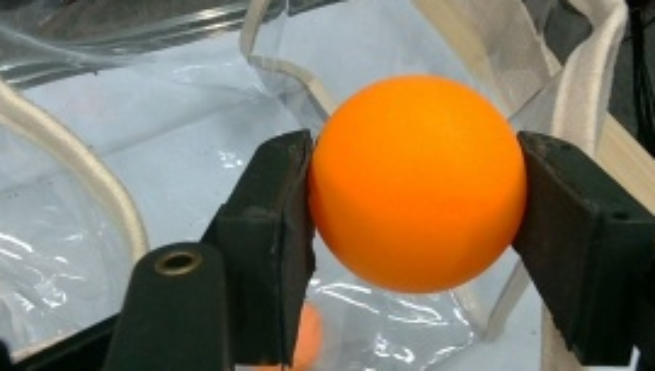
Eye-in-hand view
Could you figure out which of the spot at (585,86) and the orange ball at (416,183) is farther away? spot at (585,86)
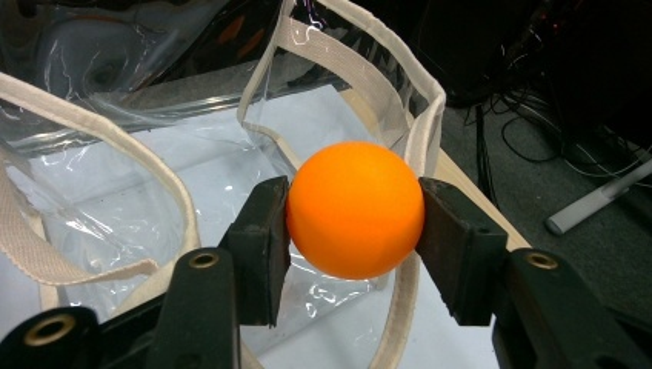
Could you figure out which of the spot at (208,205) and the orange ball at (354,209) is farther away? spot at (208,205)
